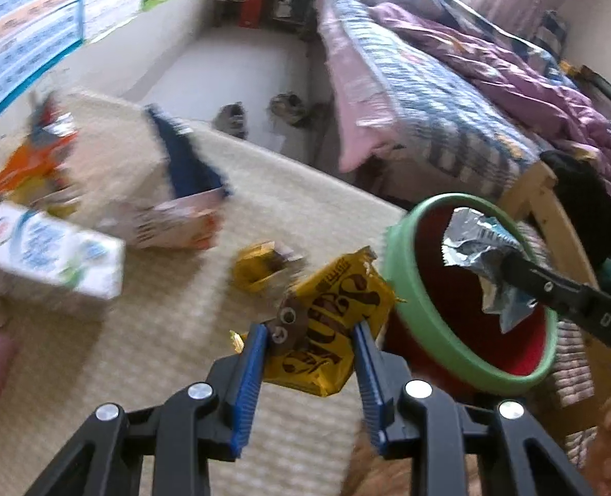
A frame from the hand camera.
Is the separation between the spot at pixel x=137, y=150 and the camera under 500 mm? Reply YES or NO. YES.
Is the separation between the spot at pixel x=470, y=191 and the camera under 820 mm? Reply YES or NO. YES.
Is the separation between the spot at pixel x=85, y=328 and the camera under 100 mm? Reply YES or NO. NO.
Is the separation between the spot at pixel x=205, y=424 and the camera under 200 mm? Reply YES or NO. YES.
